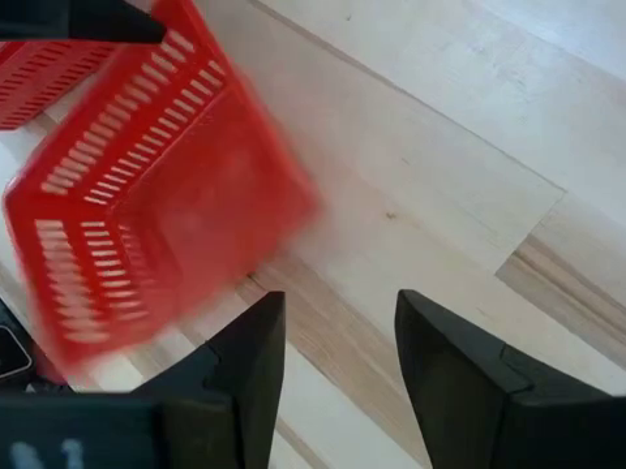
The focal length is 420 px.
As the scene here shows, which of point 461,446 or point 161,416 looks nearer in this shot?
point 161,416

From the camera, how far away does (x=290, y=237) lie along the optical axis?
21.7 cm

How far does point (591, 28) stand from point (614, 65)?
0.057 ft

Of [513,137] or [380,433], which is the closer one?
[513,137]

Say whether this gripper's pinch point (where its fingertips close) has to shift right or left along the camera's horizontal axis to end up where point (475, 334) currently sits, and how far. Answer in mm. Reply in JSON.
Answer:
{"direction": "right", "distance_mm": 23}

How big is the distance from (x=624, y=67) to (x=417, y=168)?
0.083 meters

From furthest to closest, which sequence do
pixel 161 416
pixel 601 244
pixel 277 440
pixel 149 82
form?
pixel 277 440
pixel 149 82
pixel 601 244
pixel 161 416

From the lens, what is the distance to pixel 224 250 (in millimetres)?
232

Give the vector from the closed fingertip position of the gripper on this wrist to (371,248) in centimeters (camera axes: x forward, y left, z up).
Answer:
(9.2, -2.0, 1.3)

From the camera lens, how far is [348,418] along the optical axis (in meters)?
0.208

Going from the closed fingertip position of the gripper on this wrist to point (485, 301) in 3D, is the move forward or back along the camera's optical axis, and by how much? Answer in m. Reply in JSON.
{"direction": "forward", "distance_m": 0.073}

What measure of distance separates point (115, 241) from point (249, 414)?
22.0 cm

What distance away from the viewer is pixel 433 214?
189 mm

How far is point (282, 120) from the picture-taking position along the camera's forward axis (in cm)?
21.7

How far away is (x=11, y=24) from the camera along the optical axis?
162 mm

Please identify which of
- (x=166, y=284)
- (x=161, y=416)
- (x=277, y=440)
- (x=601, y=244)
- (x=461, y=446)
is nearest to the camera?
(x=161, y=416)

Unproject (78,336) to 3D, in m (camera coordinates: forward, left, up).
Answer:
(0.210, 0.120, -0.052)

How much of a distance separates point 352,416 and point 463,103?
0.506 ft

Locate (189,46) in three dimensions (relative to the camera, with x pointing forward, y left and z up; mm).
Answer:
(189, 56, 85)

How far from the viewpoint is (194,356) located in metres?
0.069

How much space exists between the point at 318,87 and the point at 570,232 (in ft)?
0.422

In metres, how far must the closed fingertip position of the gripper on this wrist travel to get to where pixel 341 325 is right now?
0.102

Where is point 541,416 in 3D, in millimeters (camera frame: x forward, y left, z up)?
(50, -27, -22)

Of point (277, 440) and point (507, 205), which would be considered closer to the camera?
point (507, 205)

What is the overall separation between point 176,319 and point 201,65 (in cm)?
14.1

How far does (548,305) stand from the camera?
0.173 metres

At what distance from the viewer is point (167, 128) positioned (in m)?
0.229
